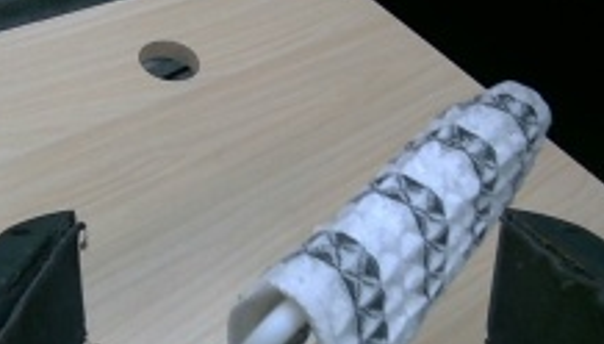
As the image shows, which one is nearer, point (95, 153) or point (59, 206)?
point (59, 206)

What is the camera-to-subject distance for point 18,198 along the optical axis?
35.4 cm

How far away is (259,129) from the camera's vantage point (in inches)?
17.99

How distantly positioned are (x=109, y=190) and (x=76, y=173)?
25mm

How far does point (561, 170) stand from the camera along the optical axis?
0.536 metres

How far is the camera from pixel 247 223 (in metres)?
0.396

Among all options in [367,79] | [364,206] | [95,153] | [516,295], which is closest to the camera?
[516,295]

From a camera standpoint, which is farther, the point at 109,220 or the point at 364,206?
the point at 109,220

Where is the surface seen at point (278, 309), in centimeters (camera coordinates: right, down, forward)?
(-0.6, 3.3, 14.2)

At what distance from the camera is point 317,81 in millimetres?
516

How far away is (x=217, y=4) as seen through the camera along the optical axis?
54.6 centimetres

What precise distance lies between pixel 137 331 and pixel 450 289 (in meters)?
0.211

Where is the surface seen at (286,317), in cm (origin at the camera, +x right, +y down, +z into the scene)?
(-0.4, 3.4, 14.1)

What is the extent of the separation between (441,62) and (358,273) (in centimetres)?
47.8

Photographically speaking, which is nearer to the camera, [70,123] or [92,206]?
[92,206]

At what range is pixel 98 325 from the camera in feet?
1.044

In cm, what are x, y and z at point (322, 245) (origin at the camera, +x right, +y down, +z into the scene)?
(0.5, 1.8, 15.1)

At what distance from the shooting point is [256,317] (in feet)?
0.489

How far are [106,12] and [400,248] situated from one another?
41.2 centimetres

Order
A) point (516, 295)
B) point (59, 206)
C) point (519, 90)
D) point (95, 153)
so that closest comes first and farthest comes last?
point (516, 295)
point (519, 90)
point (59, 206)
point (95, 153)

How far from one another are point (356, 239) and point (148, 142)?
0.291 m

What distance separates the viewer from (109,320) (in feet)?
1.057

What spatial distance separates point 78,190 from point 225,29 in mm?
220
